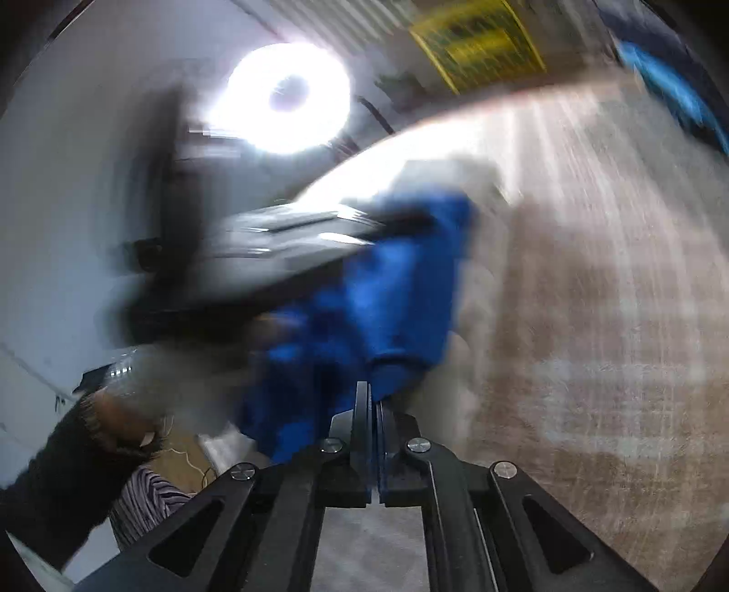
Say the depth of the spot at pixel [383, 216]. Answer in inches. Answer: 5.4 inches
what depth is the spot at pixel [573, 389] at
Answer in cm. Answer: 10.6 centimetres
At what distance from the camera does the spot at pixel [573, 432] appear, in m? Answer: 0.096 metres
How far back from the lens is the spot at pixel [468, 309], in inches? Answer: 6.8 inches
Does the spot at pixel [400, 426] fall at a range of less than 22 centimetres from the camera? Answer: yes
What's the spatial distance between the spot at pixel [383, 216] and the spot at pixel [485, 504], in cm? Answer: 13.2 centimetres
